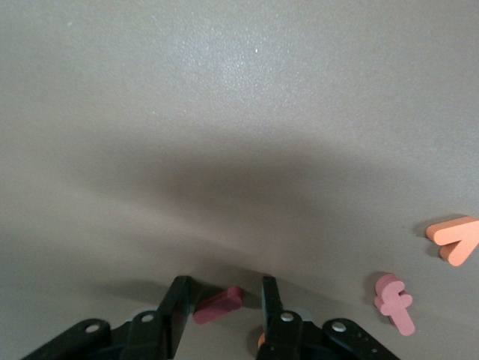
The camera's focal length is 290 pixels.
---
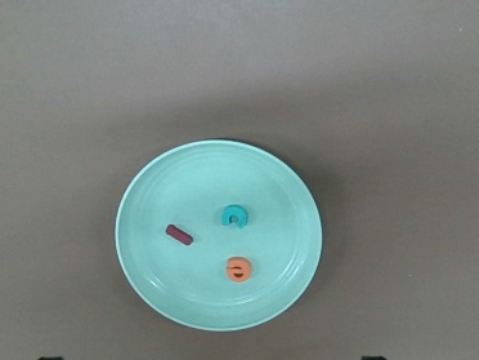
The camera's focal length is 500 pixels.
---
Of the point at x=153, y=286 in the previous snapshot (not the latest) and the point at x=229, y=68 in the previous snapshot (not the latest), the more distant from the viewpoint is the point at x=153, y=286 in the previous snapshot (not the latest).
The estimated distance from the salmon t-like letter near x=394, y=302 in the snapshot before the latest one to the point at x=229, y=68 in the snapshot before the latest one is 14 cm.
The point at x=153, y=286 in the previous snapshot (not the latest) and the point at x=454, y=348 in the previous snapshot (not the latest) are 17 cm apart.
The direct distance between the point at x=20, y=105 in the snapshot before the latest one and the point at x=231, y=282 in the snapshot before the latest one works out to 13 cm.
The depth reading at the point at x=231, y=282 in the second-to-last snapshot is 15 cm.
